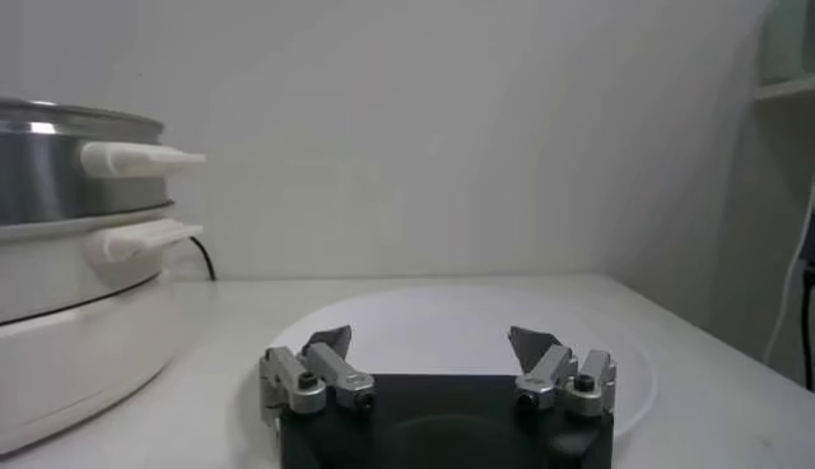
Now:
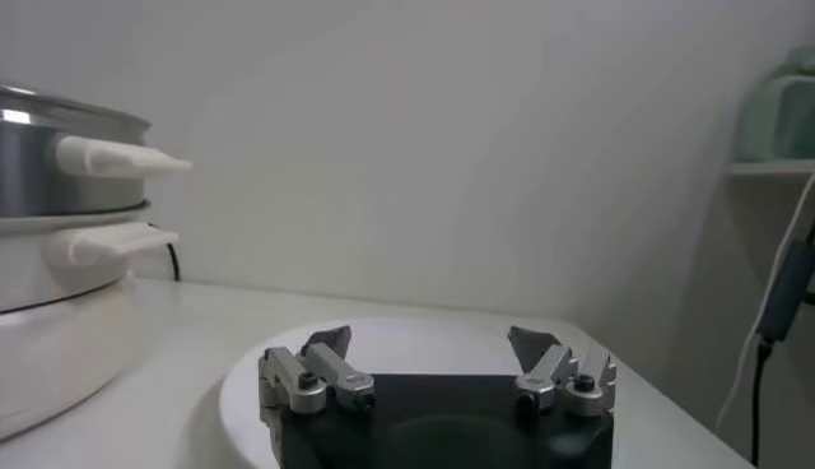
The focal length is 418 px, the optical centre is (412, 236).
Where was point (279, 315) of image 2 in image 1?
[312, 299]
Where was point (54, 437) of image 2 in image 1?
[120, 420]
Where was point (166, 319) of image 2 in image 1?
[207, 313]
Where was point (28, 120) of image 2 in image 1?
[52, 130]
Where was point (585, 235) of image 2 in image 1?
[607, 184]
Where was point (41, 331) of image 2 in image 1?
[93, 326]
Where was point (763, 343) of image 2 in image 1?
[808, 268]
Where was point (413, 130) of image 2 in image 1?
[418, 102]
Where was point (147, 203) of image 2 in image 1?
[171, 202]
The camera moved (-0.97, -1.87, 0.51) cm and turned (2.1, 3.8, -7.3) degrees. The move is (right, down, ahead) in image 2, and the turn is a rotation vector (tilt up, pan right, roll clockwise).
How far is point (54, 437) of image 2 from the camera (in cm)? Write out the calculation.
Match in image 1: (120, 420)
Lens distortion: small
Corrected for the turn = (120, 420) rotated by (-2.1, -3.8, 7.3) degrees = (47, 406)
Shift in y = 406 - 437 = -31 px
Pixels from centre = 406 - 236 = 170 px
Depth = (focal length · move down - pixels from centre · move ahead) / shift = (418 · (-1.87) - 170 · 0.51) / (-31) = (-781.66 - 86.7) / (-31) = -868.36 / (-31) = 28.0 cm
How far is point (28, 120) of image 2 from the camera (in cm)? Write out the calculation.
Match in image 1: (52, 130)
Lens distortion: small
Corrected for the turn = (52, 130) rotated by (-2.1, -3.8, 7.3) degrees = (22, 91)
Shift in y = 91 - 120 = -29 px
Pixels from centre = 91 - 236 = -145 px
Depth = (focal length · move down - pixels from centre · move ahead) / shift = (418 · (-1.87) - (-145) · 0.51) / (-29) = (-781.66 - (-73.95)) / (-29) = -707.71 / (-29) = 24.4 cm
